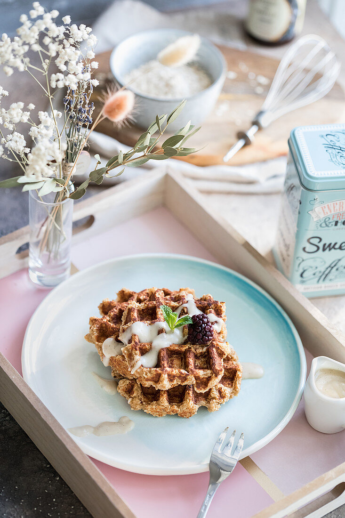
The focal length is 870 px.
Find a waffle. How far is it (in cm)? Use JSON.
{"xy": [168, 358], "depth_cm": 75.4}
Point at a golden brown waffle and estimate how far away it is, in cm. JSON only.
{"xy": [184, 393], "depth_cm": 75.3}
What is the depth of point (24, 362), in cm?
78.4
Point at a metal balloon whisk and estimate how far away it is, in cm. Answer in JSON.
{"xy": [294, 84], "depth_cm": 116.8}
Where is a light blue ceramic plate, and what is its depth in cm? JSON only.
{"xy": [164, 434], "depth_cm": 75.3}
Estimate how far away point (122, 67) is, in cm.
110.0
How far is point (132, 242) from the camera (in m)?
0.935
